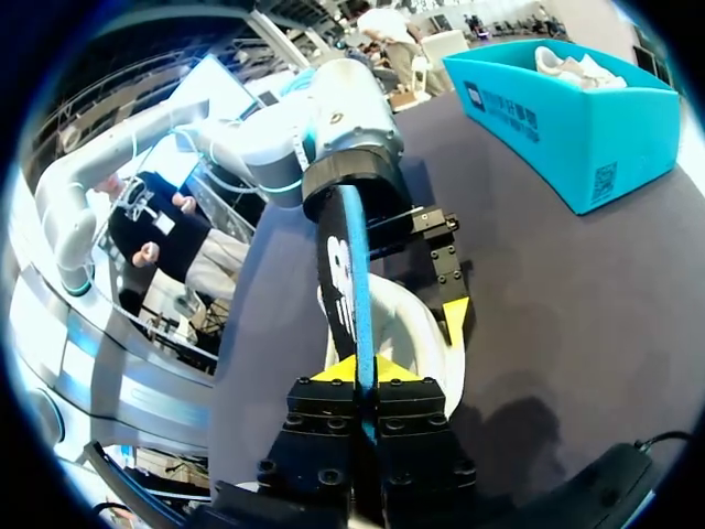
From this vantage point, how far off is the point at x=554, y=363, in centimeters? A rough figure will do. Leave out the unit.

13

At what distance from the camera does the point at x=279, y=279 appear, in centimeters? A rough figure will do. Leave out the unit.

41

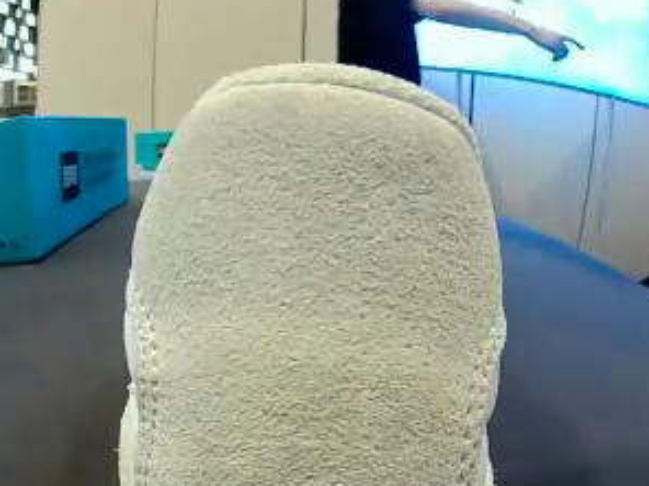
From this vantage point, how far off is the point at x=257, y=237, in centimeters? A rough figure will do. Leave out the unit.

7

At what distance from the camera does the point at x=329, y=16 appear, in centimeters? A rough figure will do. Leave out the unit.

210

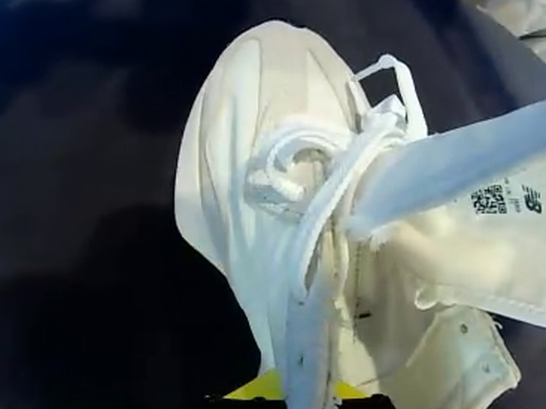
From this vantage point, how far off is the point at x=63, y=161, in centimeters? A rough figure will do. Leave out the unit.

18

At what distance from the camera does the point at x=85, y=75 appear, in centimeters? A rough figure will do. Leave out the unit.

19

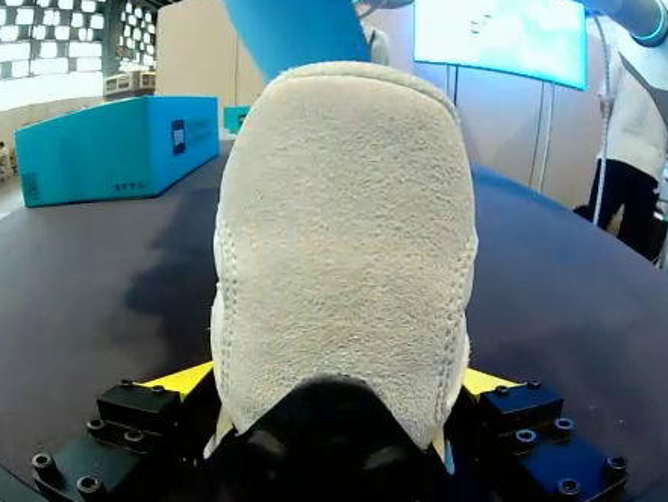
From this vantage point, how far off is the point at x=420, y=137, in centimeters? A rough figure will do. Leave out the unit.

6

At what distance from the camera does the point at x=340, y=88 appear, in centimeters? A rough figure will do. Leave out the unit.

6

